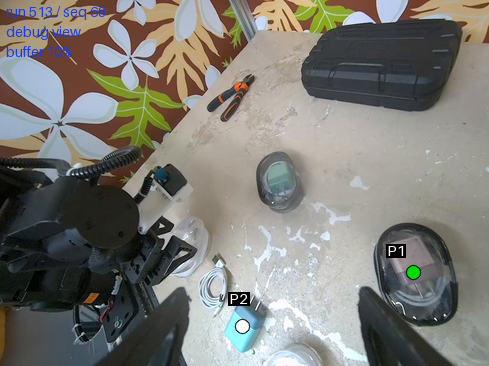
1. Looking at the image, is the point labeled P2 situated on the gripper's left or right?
left
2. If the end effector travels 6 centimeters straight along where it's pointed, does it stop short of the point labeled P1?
yep
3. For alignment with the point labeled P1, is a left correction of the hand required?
nope
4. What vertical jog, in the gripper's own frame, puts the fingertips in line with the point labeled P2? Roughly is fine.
down 21 centimeters
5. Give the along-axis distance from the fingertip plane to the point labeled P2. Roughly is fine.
11 centimeters
